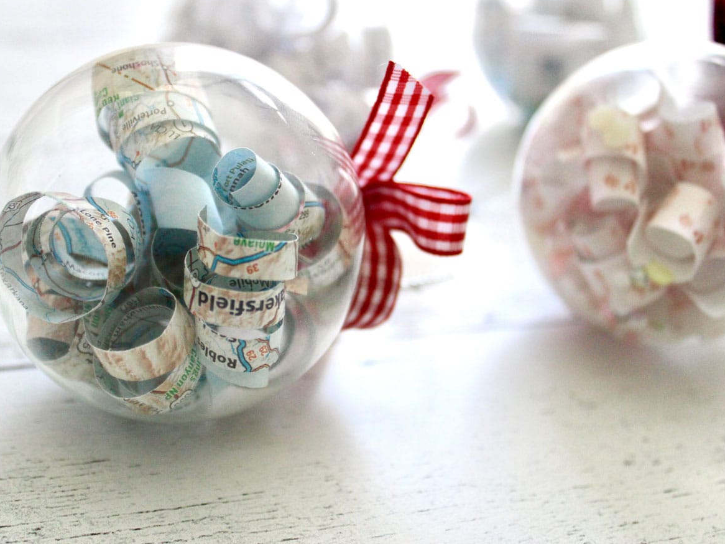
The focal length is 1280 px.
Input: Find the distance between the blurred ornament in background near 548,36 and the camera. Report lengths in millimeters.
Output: 418 millimeters
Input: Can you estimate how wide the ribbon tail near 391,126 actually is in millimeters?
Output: 12 millimeters
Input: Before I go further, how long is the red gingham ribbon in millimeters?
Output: 57 millimeters
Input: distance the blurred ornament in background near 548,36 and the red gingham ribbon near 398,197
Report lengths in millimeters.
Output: 148 millimeters
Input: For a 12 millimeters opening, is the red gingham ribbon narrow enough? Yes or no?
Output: No
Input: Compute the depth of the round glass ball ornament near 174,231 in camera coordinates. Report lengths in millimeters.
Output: 262 millimeters
